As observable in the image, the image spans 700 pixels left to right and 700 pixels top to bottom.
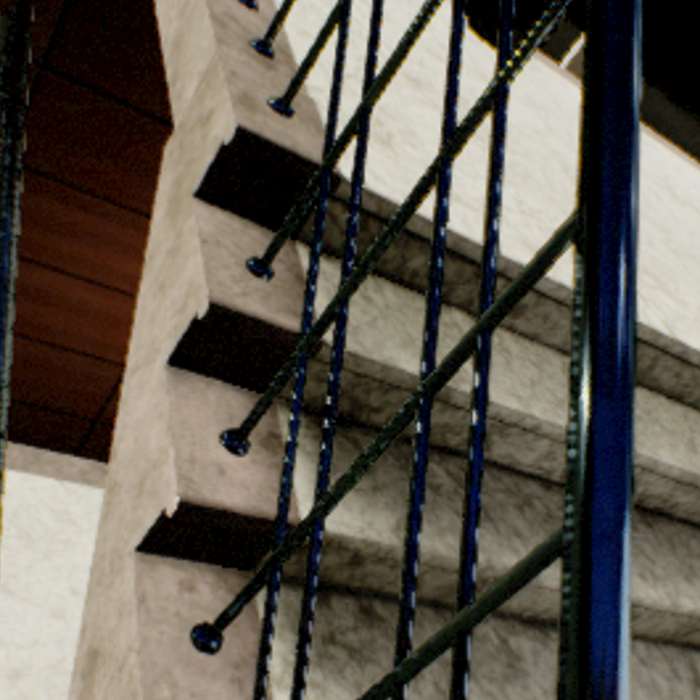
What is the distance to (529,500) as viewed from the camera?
6.28 feet

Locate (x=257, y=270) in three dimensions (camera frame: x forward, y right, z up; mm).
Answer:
(1576, -167, 136)

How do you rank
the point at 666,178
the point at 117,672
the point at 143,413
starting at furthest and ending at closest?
the point at 666,178, the point at 143,413, the point at 117,672

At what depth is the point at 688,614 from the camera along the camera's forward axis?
1995 mm

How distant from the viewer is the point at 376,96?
4.62 feet

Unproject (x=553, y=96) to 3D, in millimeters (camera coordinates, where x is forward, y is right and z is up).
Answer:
(3663, 853, 1033)

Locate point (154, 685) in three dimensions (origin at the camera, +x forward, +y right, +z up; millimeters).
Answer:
(1245, -298, -516)

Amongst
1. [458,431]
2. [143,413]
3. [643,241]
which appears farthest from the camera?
[643,241]

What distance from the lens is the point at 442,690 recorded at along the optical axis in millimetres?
1569

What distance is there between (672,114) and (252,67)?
376cm

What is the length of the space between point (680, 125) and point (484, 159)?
312 cm

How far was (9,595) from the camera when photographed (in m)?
4.49

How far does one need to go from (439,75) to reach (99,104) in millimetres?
1915

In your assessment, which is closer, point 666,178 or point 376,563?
point 376,563

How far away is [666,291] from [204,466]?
164 cm

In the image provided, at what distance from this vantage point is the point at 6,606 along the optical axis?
14.6 ft

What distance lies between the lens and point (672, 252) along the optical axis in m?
2.91

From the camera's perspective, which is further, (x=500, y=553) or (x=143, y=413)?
(x=500, y=553)

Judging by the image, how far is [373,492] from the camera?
5.27 ft

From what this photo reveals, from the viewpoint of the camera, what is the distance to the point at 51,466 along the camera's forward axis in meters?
5.31

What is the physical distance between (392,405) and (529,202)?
0.86 metres

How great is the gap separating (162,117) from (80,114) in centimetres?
36

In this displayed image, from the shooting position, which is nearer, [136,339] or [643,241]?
[136,339]
